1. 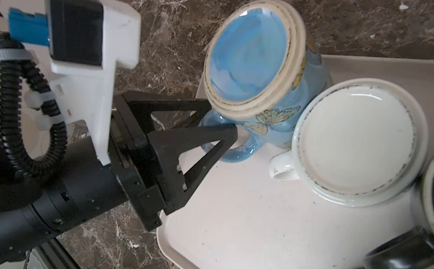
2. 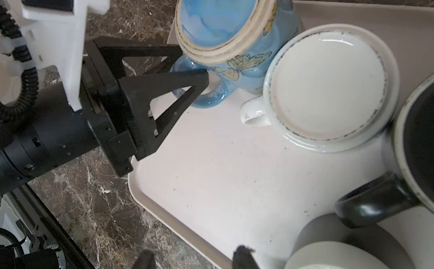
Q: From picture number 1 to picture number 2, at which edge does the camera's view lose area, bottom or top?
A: Top.
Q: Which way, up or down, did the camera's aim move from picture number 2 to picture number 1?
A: Up.
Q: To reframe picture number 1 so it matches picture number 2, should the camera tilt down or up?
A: Down.
